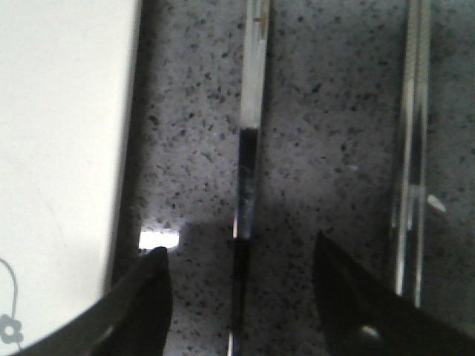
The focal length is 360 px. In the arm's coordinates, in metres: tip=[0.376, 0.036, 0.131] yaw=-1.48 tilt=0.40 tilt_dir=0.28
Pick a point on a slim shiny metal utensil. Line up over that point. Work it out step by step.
Slim shiny metal utensil: at (408, 213)
Spot straight below the gripper: (247, 258)
Gap right in the picture ~ 0.057 m
Gap up in the picture ~ 0.015 m
Picture right, in the arm's axes = (cos(yaw), sin(yaw)) = (cos(-1.48), sin(-1.48)) = (0.091, -0.996)
Picture up, in the arm's axes = (-sin(yaw), cos(yaw)) = (0.996, 0.091)
Move = gap right * picture right + gap up * picture up = 0.057 * (0.091, -0.996) + 0.015 * (0.996, 0.091) = (0.020, -0.055) m
Goal = tip + move = (0.376, 0.036) + (0.020, -0.055) = (0.396, -0.019) m
Length of the move = sqrt(0.020**2 + (-0.055)**2) = 0.059 m
Already lined up (within 0.02 m)? 0.059 >= 0.02, so no
